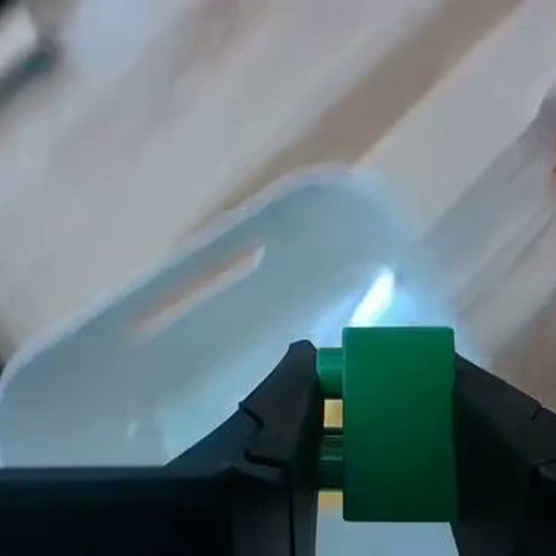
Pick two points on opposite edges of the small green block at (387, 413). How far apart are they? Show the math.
True size ~ 3.2 cm
Endpoints: (387, 328), (387, 521)
Size in the image = 521 - 328 = 193 px
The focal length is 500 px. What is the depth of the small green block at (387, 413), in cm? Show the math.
Distance from the camera = focal length * true size / size in the image = 500 * 3.2 / 193 = 8.3 cm
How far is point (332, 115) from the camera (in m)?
0.232
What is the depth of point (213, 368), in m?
0.221
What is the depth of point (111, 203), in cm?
24.7
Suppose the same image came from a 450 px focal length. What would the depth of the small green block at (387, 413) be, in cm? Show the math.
Distance from the camera = focal length * true size / size in the image = 450 * 3.2 / 193 = 7.5 cm
